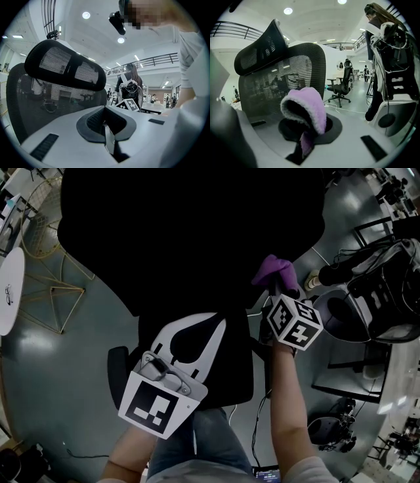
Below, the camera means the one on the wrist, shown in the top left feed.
How far is the spot at [114, 49] from me, looking through this camera? A rough figure will do. Tell me briefly.
4.8 meters, roughly.
Please verify whether the lens is less than 0.4 meters from the spot at [82, 63].
Yes.
The spot at [134, 59] vs the headrest at [65, 67], which is nearer the lens? Answer in a sentence.
That's the headrest at [65, 67].
I wonder if the spot at [120, 48] is further away from the camera than the spot at [143, 80].
Yes.
Farther one, the spot at [110, 50] or the spot at [127, 52]? Answer in a sentence.
It would be the spot at [110, 50].
